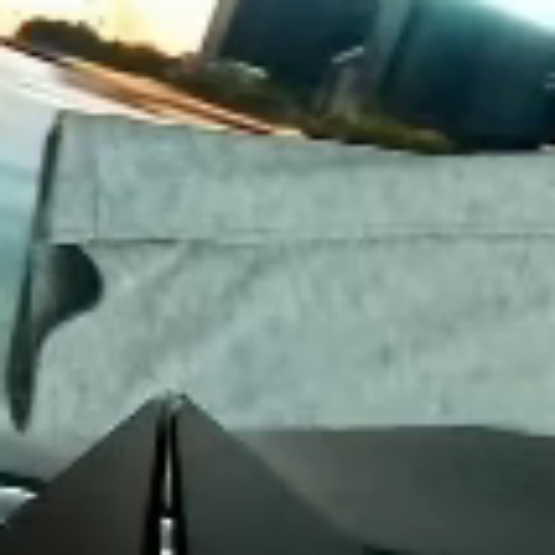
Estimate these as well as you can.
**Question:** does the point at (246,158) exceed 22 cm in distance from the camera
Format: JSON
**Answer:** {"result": true}

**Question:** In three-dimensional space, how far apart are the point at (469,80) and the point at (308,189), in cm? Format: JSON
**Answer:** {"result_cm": 7.9}

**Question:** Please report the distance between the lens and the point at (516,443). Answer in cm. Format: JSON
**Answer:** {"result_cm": 43.6}

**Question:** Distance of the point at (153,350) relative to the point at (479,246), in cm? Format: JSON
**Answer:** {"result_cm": 10.9}

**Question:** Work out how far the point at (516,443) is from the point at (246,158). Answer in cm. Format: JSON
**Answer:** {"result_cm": 16.0}

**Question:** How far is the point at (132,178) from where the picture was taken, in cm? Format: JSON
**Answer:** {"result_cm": 32.5}

